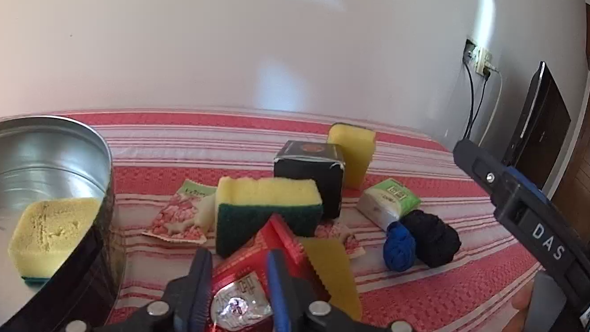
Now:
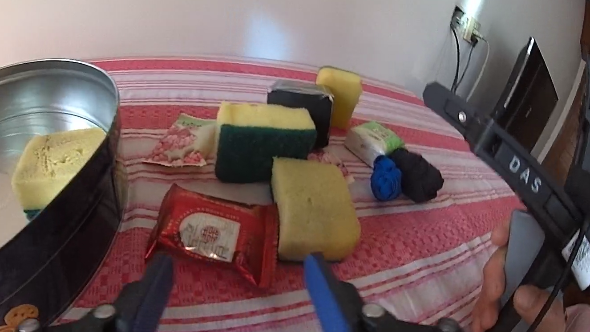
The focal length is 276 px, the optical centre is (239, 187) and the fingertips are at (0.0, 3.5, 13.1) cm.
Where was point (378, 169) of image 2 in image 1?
[391, 238]
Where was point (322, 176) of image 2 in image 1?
[325, 256]
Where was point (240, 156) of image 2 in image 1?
[240, 235]
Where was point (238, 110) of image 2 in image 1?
[238, 186]
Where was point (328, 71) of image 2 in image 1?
[340, 129]
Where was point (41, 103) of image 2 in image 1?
[41, 157]
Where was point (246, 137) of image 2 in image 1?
[246, 216]
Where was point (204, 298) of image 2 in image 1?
out of view
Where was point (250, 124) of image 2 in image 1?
[250, 202]
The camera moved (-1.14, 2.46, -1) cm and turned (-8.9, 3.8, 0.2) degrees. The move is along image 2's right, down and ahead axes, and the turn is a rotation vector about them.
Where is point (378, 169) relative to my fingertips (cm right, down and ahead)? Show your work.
Match in image 1: (391, 238)
Lens distortion: too large to triangulate
Depth: about 21.4 cm
Right of the camera: about 11.8 cm
Down from the camera: about -1.6 cm
From the fingertips = (right, down, depth) - fingertips = (11.8, -1.6, 21.4) - (0.0, 3.5, 13.1) = (11.8, -5.1, 8.3) cm
Between the fingers? no
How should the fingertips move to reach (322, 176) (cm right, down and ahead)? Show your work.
Match in image 1: (325, 256)
Lens distortion: too large to triangulate
Depth: about 17.6 cm
Right of the camera: about 5.5 cm
Down from the camera: about -0.7 cm
From the fingertips = (right, down, depth) - fingertips = (5.5, -0.7, 17.6) - (0.0, 3.5, 13.1) = (5.5, -4.2, 4.5) cm
Between the fingers? no
